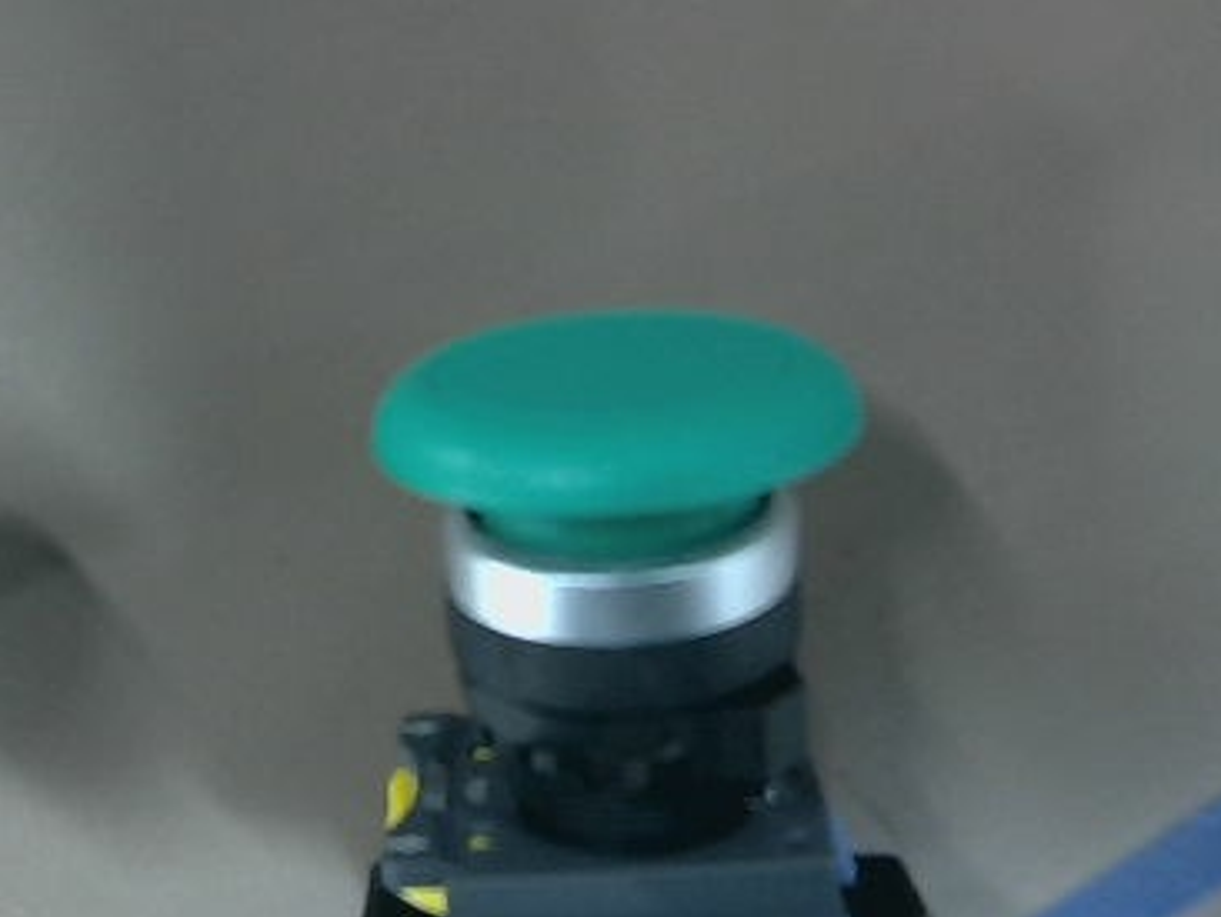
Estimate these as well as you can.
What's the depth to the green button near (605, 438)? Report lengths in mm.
118 millimetres
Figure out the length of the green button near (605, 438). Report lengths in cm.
3.9 centimetres
